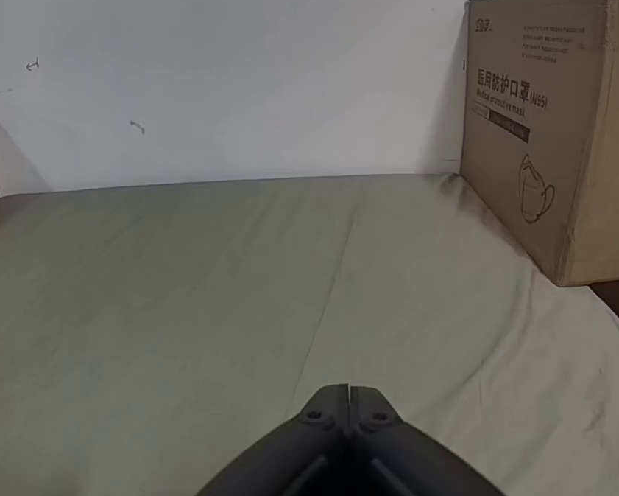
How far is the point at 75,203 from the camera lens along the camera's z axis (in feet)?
3.460

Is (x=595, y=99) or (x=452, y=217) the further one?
(x=452, y=217)

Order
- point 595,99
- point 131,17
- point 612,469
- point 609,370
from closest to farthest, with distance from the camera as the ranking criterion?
1. point 612,469
2. point 609,370
3. point 595,99
4. point 131,17

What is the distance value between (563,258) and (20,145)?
1.471 metres

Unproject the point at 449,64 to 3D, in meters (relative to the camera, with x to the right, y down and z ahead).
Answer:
(0.375, -0.494, 1.016)

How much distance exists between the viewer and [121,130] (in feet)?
3.615

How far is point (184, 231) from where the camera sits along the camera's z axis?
861 mm

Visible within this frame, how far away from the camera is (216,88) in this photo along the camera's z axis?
1.054 meters

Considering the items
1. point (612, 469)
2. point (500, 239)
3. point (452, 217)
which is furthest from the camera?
point (452, 217)

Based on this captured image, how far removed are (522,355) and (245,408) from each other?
35.2 cm

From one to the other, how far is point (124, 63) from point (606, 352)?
4.101ft

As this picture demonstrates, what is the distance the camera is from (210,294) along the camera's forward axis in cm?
65.4

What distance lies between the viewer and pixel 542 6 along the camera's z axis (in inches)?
22.77

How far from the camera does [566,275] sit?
0.613 m

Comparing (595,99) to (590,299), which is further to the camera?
(590,299)

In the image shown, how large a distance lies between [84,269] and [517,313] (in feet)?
2.479

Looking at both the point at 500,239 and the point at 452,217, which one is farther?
the point at 452,217

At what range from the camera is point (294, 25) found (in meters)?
0.975

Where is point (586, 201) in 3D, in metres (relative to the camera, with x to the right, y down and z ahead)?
(0.425, -0.066, 0.549)

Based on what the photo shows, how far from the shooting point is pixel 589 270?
608 mm

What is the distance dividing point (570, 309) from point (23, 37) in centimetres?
150.1

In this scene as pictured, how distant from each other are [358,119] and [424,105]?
18.7 centimetres

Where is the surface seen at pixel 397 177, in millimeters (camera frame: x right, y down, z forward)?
(240, -192, 1112)
